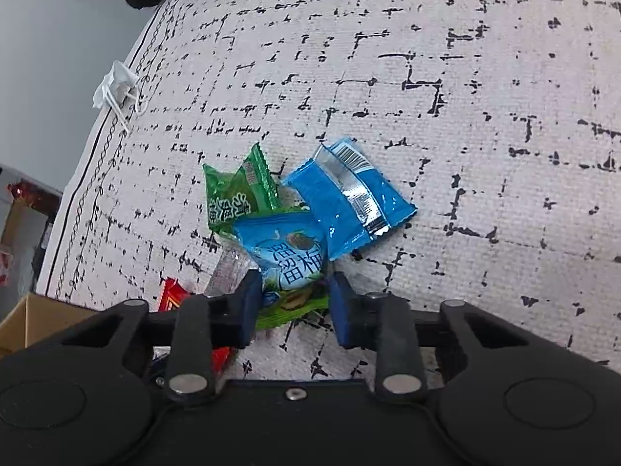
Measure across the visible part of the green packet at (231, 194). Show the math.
Actual span ≈ 4.1 cm
Edge pixels: (206, 205), (272, 178)
Apparent span = √((272 − 206)² + (205 − 178)²) = 71 px
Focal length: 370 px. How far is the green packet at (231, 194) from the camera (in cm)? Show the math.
Distance = focal length × actual span / apparent span = 370 × 4.1 / 71 = 21.4 cm
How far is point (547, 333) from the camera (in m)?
0.111
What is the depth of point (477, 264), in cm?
13.9
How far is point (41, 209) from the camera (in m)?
1.535
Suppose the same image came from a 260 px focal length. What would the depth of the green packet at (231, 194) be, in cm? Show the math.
Distance = focal length × actual span / apparent span = 260 × 4.1 / 71 = 15.0 cm
